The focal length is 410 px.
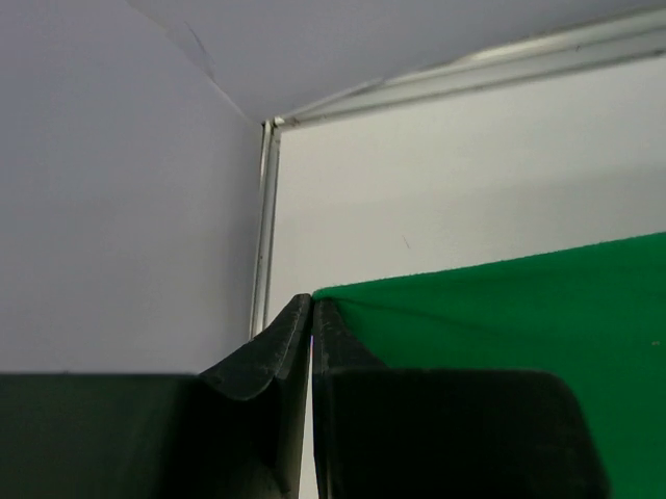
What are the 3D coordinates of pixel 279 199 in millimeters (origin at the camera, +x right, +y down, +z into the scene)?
(-76, -87, 620)

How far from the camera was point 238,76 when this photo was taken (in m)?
0.569

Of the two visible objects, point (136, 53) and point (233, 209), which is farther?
point (233, 209)

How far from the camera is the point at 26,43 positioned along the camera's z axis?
338 mm

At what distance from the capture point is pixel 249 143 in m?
0.651

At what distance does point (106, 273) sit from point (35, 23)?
8.91 inches

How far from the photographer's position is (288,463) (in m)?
0.070

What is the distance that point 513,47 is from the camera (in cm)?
51.3

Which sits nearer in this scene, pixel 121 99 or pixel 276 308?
pixel 121 99

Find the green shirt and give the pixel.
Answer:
(520, 312)

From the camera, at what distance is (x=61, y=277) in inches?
13.98

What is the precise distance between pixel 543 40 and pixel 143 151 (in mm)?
498

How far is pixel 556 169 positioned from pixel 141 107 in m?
0.479

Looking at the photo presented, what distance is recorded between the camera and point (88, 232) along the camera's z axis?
0.382m

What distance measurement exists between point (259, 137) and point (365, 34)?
258 millimetres

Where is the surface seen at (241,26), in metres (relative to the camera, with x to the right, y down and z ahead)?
(-0.105, -0.276, 0.485)

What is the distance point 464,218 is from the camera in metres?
0.499

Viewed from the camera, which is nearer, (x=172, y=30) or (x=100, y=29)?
(x=100, y=29)
